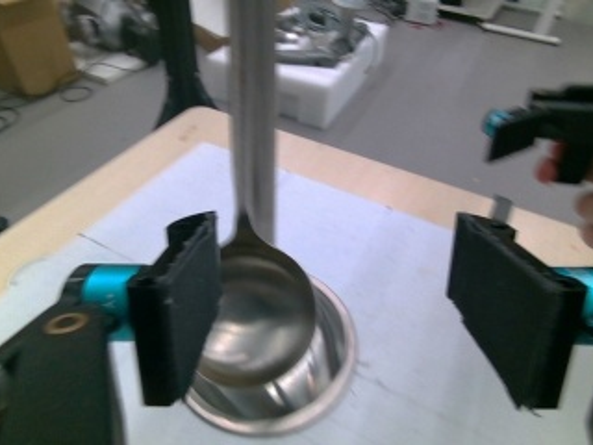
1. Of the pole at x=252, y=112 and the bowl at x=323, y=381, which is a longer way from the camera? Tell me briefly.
The bowl, I'd say.
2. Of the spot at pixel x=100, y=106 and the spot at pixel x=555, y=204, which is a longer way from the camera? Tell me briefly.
The spot at pixel x=100, y=106, I'd say.
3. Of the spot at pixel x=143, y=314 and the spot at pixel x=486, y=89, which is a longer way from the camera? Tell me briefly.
The spot at pixel x=486, y=89, I'd say.
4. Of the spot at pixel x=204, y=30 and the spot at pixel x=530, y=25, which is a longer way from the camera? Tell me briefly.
The spot at pixel x=530, y=25, I'd say.
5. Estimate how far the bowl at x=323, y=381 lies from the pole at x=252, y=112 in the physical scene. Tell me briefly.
roughly 0.7 ft
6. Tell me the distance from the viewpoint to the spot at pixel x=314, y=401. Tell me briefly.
About 0.9 ft.
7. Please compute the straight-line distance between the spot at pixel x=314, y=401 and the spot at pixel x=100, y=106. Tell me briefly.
About 6.3 ft, straight-line.
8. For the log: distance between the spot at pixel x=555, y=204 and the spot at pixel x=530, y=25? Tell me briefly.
approx 7.2 ft
